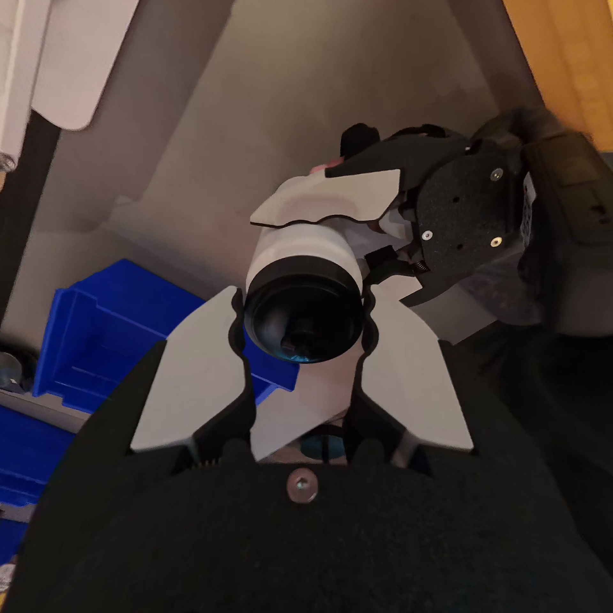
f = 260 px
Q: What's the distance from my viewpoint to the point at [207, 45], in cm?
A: 22.5
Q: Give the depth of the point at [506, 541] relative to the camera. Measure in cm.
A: 4.3
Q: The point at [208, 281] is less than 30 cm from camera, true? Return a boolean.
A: False
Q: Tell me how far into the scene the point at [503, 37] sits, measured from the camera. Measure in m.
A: 0.225
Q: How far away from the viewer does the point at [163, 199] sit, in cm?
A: 29.9
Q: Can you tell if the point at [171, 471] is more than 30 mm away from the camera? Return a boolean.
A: True
